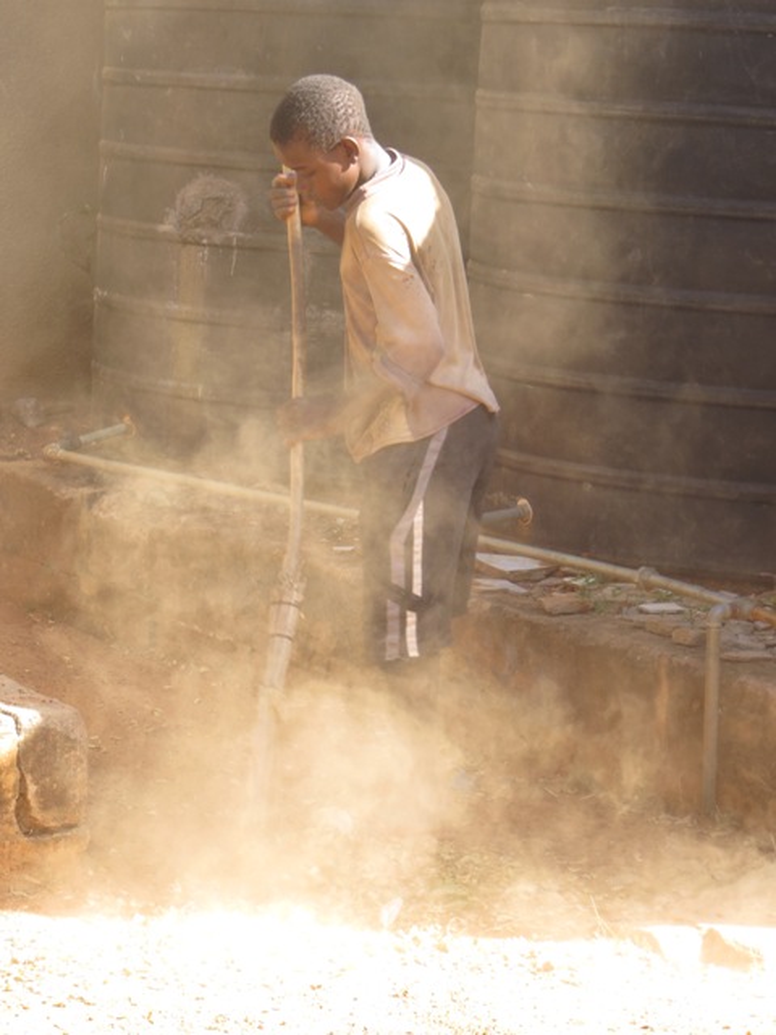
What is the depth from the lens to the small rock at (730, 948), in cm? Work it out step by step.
Opposite edges: (700, 947), (762, 958)
Actual span across the view ≈ 14.4 cm
Span in the image = √((762 - 700)² + (958 - 947)²) = 63 px
Focal length ≈ 2920 px
Depth = focal length × actual span / span in the image = 2920 × 14.4 / 63 = 667.4 cm
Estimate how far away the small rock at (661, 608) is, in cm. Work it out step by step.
Opposite edges: (637, 607), (685, 608)
Actual span across the view ≈ 14.3 cm
Span in the image = √((685 - 637)² + (608 - 607)²) = 48 px
Depth = focal length × actual span / span in the image = 2920 × 14.3 / 48 = 869.9 cm
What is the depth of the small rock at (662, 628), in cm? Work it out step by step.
Opposite edges: (645, 621), (673, 631)
Actual span across the view ≈ 8.4 cm
Span in the image = √((673 - 645)² + (631 - 621)²) = 30 px
Depth = focal length × actual span / span in the image = 2920 × 8.4 / 30 = 817.6 cm
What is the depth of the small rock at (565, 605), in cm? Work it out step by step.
Opposite edges: (539, 604), (593, 604)
Actual span across the view ≈ 16.0 cm
Span in the image = 593 - 539 = 54 px
Depth = focal length × actual span / span in the image = 2920 × 16.0 / 54 = 865.2 cm
